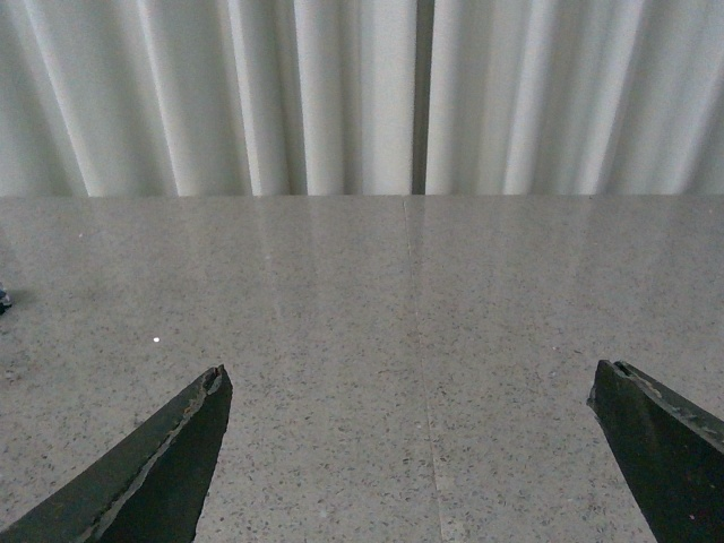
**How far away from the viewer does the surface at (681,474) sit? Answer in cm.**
Around 7.6 centimeters.

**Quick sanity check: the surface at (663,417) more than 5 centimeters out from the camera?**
yes

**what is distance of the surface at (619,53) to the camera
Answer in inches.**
Somewhere near 22.7 inches.

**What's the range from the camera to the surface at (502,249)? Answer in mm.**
513 millimeters.

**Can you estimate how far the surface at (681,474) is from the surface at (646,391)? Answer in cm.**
Around 1.4 centimeters, point to point.

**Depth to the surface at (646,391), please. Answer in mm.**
Approximately 84 millimeters.

